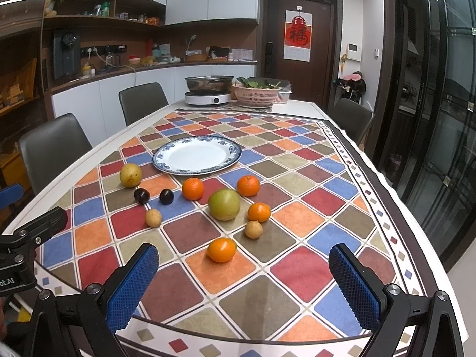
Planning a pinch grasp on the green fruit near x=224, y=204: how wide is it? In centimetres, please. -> 4.7 centimetres
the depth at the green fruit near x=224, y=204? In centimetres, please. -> 29.0 centimetres
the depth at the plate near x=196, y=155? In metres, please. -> 0.497 metres
